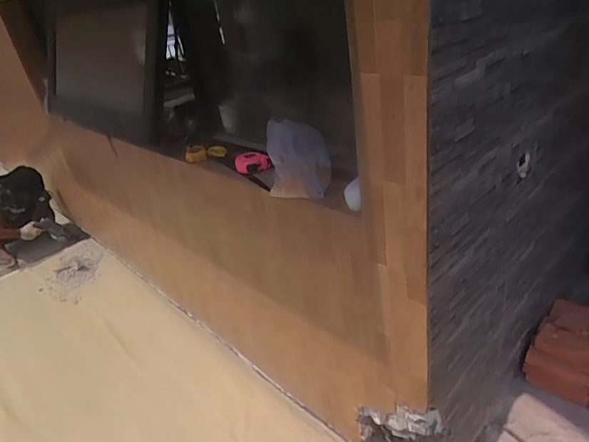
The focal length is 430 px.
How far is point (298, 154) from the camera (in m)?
0.975
